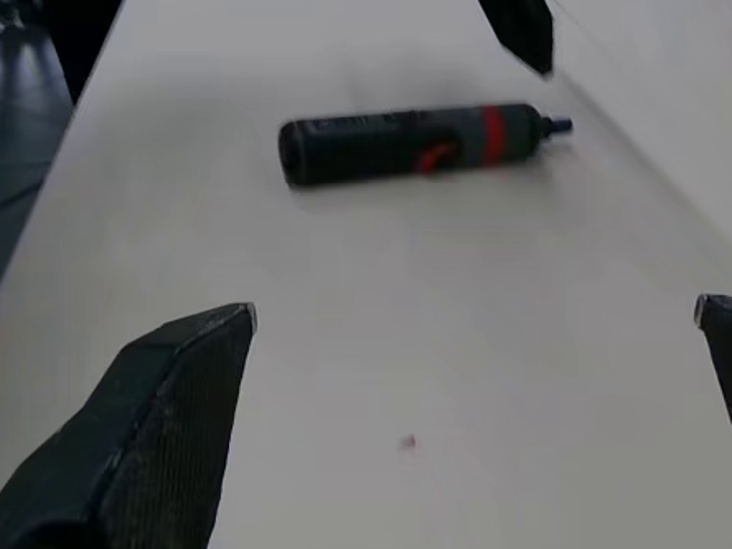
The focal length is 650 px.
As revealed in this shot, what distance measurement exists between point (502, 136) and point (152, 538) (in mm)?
327

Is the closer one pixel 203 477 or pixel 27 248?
pixel 203 477

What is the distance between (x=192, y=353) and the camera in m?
0.079

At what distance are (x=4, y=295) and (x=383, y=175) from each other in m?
0.191

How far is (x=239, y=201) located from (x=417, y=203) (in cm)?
9.3

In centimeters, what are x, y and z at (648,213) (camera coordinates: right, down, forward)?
(15.7, -3.4, 35.2)

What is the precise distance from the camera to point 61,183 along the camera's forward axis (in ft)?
1.160

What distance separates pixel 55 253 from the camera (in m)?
0.313

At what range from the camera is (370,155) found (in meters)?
0.347

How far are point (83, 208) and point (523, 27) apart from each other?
239 mm

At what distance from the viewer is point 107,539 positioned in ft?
0.195

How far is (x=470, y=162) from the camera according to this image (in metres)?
0.367

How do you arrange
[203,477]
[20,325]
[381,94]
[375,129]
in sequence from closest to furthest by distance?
[203,477] < [20,325] < [375,129] < [381,94]

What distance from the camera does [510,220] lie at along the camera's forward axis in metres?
0.341

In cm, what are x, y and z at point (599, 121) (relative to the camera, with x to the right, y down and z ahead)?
(15.7, -10.3, 42.7)

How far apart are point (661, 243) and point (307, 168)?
7.50 inches

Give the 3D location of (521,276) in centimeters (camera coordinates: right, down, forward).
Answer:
(7.5, 0.1, 30.8)

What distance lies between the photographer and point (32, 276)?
0.987ft

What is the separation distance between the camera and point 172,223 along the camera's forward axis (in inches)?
13.01

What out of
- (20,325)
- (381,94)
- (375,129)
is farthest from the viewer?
(381,94)

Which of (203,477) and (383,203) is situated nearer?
(203,477)

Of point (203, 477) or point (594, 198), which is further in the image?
point (594, 198)

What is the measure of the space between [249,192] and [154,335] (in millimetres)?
274
